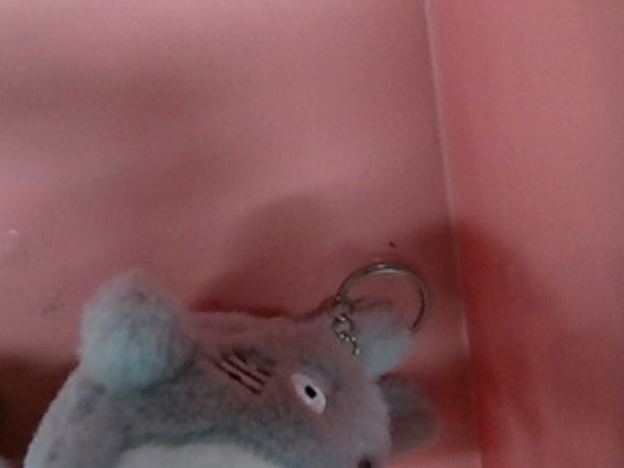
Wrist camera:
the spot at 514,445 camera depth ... 0.188 m
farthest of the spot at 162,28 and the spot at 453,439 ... the spot at 453,439
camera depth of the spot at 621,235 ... 0.112 m
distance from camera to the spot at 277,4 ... 0.172 m
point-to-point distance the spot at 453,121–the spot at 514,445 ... 0.080 m
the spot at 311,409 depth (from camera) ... 0.163 m
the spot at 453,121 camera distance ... 0.176 m
